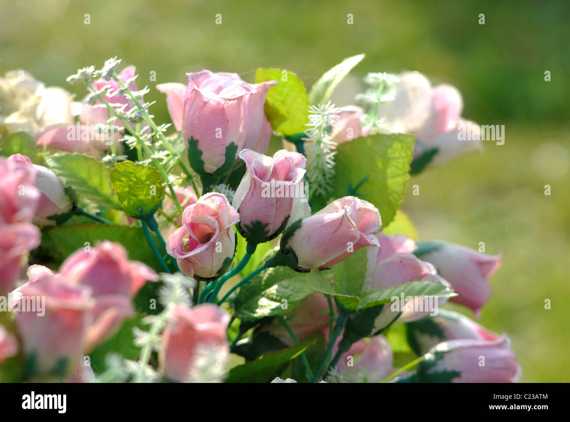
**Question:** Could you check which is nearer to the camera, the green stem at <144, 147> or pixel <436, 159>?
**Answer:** the green stem at <144, 147>

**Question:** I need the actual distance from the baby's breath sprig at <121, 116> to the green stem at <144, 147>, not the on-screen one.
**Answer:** 2 cm

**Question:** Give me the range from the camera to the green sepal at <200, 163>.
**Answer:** 41 cm

